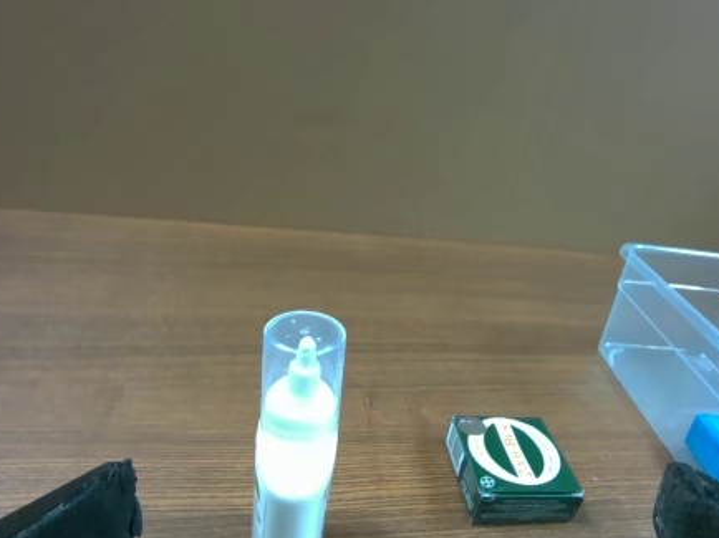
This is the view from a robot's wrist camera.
Suppose the robot wants the green box at column 519, row 482 dead centre in its view. Should it rotate the camera left or right? Right
To move the green box at column 519, row 482 farther from the frame's centre, would a left or right pan of the camera help? Left
